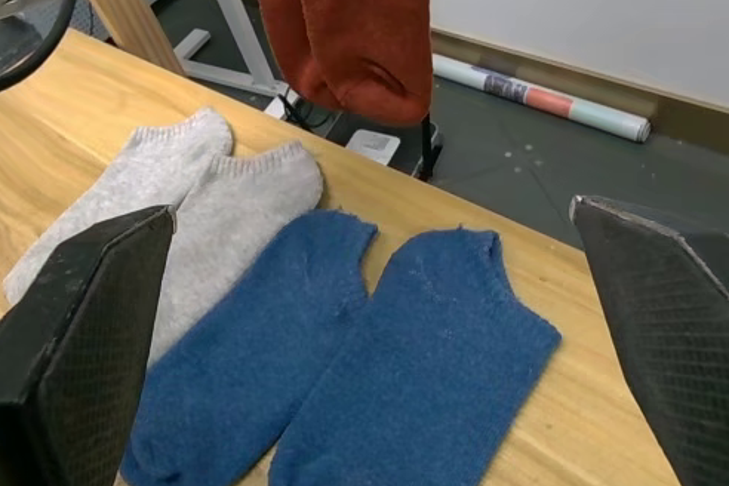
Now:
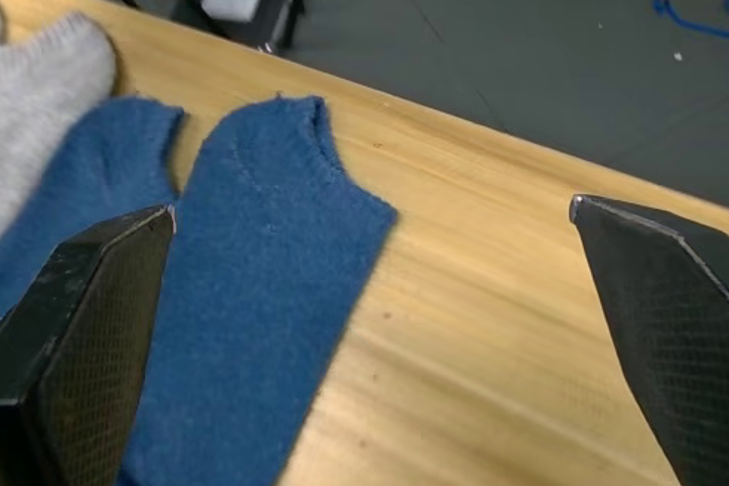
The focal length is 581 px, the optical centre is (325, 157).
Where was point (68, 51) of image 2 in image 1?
[286, 169]
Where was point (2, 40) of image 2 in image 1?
[232, 154]
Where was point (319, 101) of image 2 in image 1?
[495, 235]
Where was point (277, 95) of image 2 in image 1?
[459, 226]
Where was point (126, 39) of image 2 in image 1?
[331, 167]
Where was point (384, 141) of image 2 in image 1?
[551, 276]
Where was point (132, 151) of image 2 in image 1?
[333, 253]
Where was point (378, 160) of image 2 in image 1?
[545, 291]
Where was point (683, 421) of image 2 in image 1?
on the gripper
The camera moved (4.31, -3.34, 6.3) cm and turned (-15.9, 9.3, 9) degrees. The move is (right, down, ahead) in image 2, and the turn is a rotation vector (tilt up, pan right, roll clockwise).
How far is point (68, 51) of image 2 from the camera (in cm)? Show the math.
Same point in image 1: (286, 169)
Lens distortion: small
Without the rotation = (286, 169) rotated by (15.9, -9.3, -9) degrees = (176, 17)
Parallax in x = 176 - 68 = 108 px
Pixels from centre = 176 - 325 = -149 px
Depth = (focal length * move right - pixels from centre * move ahead) / parallax = (581 * 4.31 - (-149) * 6.3) / 108 = (2504.11 - (-938.7)) / 108 = 3442.81 / 108 = 31.9 cm
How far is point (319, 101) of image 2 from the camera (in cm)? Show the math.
Same point in image 1: (495, 235)
Lens distortion: small
Without the rotation = (495, 235) rotated by (15.9, -9.3, -9) degrees = (394, 53)
Parallax in x = 394 - 319 = 75 px
Pixels from centre = 394 - 325 = 69 px
Depth = (focal length * move right - pixels from centre * move ahead) / parallax = (581 * 4.31 - 69 * 6.3) / 75 = (2504.11 - 434.7) / 75 = 2069.41 / 75 = 27.6 cm
